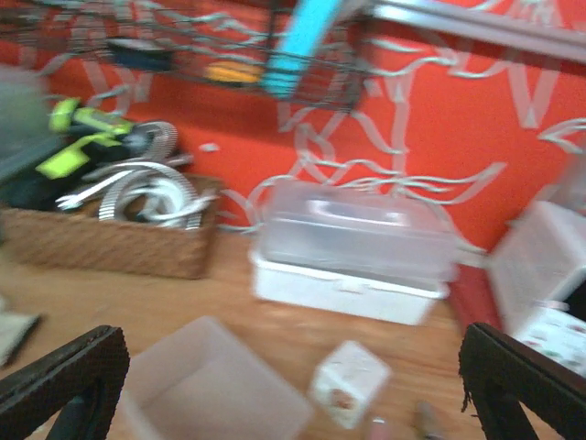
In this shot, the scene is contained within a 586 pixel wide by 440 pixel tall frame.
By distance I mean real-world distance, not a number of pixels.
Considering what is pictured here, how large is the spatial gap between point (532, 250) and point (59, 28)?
760 mm

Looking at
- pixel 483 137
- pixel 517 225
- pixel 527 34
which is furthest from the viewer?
pixel 517 225

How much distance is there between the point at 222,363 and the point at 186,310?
116mm

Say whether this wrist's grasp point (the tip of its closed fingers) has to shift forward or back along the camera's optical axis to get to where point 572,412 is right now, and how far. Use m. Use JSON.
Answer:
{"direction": "back", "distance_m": 0.037}

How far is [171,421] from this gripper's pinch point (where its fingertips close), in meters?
0.315

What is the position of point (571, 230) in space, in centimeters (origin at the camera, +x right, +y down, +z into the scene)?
(36.0, 1.6, 44.9)

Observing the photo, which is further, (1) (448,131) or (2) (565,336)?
(1) (448,131)

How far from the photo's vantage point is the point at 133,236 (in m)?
0.455

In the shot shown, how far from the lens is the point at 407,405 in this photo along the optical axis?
0.404 m

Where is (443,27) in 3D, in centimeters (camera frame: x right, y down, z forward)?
(20.1, -25.0, 46.1)

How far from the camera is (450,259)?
457 millimetres

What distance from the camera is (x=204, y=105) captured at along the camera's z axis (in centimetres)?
57.0

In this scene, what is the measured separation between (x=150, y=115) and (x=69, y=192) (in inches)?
7.27

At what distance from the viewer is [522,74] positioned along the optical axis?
49.9 centimetres

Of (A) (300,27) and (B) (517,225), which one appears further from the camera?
(B) (517,225)

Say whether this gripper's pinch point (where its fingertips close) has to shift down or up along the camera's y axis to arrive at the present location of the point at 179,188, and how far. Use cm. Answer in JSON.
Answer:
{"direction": "up", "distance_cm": 7.6}

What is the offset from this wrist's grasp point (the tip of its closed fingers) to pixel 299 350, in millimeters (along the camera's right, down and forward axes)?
(11, 132, 347)

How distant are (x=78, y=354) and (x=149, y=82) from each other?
57.1cm

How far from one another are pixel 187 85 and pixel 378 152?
12.72 inches

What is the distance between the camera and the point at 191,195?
51.0 cm

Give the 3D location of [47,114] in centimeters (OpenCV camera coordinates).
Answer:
(-35.5, -15.2, 51.4)

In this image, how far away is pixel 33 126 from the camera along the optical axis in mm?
493

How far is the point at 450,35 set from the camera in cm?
48.4

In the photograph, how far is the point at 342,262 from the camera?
462 mm

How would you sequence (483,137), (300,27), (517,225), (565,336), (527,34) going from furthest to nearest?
(517,225)
(483,137)
(527,34)
(565,336)
(300,27)

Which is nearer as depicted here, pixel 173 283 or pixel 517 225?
pixel 173 283

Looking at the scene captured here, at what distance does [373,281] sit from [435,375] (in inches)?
5.47
